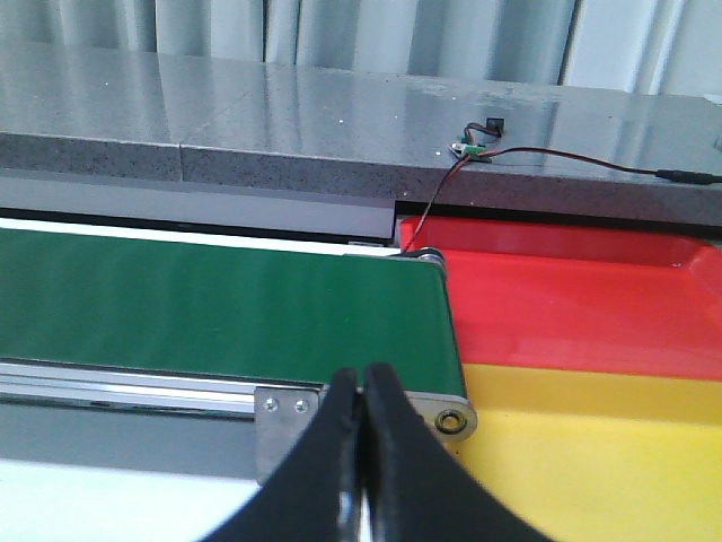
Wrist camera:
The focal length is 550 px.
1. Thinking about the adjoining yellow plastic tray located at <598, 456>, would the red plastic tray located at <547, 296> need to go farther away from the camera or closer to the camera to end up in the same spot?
closer
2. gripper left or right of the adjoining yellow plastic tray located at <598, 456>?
left
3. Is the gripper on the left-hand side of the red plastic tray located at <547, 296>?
Yes
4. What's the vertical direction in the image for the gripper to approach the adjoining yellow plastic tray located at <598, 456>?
down
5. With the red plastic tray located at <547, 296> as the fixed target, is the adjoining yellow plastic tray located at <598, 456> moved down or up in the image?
up
